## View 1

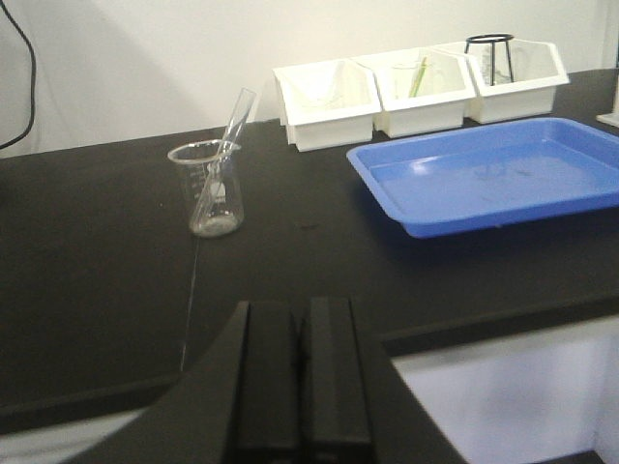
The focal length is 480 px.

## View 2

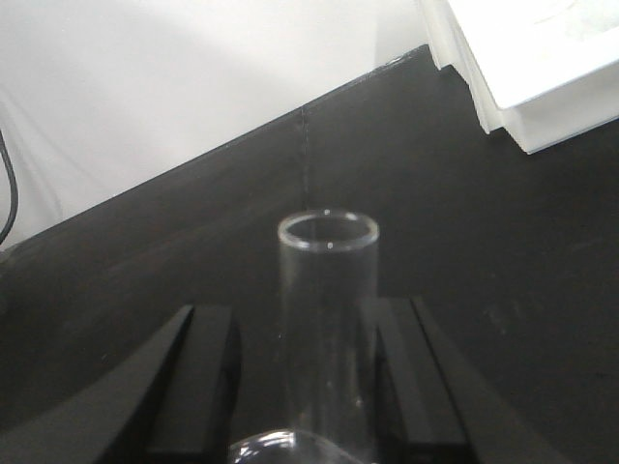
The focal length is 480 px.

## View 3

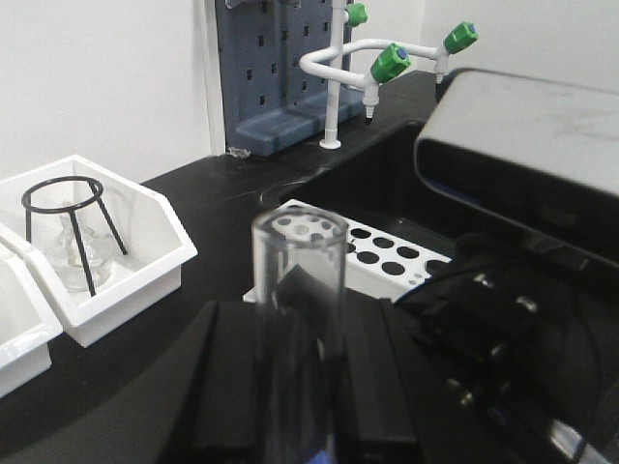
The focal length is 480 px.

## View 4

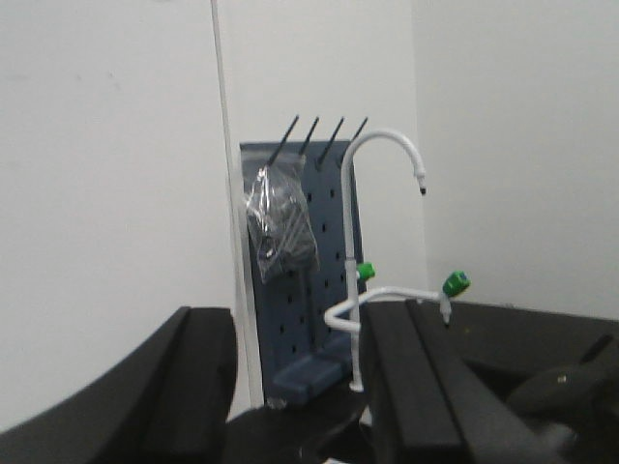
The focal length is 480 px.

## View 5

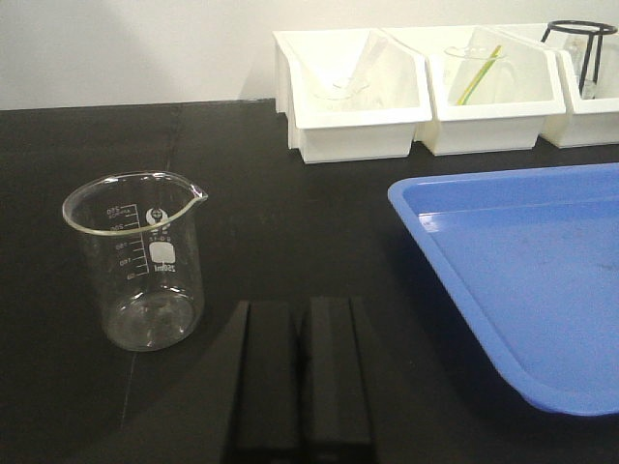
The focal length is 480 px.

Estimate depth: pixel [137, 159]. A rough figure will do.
58cm
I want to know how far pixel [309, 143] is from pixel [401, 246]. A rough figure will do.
19cm
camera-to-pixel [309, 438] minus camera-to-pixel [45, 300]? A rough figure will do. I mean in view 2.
-43cm
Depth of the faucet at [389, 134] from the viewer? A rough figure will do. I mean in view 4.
91cm
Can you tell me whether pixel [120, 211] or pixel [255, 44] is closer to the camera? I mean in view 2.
Pixel [255, 44]
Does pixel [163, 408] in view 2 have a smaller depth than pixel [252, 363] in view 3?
Yes
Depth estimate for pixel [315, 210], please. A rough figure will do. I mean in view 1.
59cm
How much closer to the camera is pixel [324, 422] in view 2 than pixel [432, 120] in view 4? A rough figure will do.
140cm
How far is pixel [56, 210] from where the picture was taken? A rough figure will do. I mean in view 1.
70cm
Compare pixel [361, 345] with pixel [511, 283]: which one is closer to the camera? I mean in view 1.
Pixel [361, 345]
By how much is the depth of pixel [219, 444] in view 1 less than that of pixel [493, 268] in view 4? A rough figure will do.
141cm
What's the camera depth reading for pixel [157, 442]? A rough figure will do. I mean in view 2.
7cm
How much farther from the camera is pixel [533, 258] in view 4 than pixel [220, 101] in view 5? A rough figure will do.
62cm
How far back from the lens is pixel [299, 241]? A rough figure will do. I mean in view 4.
102cm
